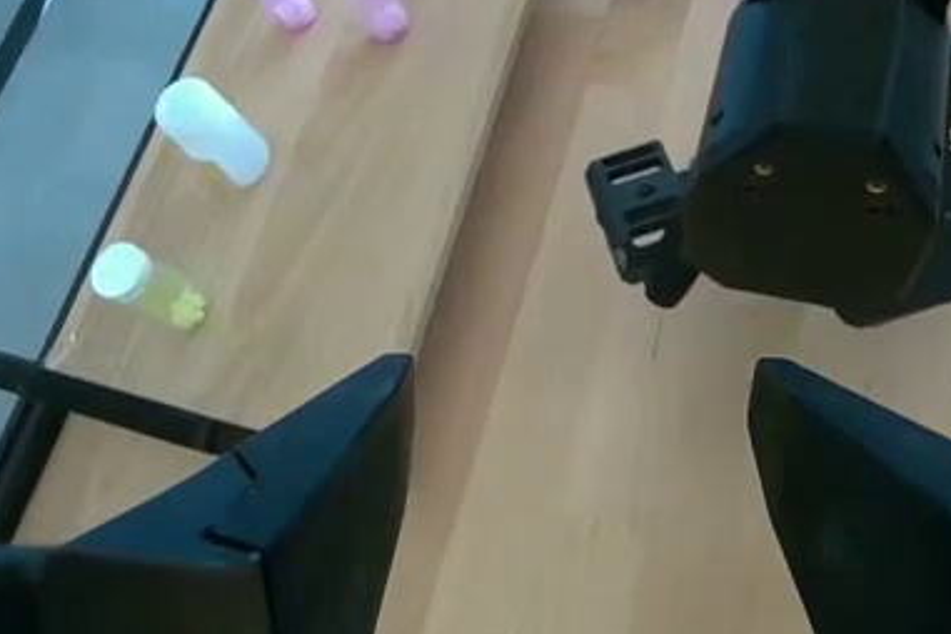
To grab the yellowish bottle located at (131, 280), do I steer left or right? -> left
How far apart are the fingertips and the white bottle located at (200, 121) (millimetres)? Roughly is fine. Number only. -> 339
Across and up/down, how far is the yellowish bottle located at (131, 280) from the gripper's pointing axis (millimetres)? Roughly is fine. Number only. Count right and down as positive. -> [-184, 77]
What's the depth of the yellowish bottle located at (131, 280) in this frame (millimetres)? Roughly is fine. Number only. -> 365
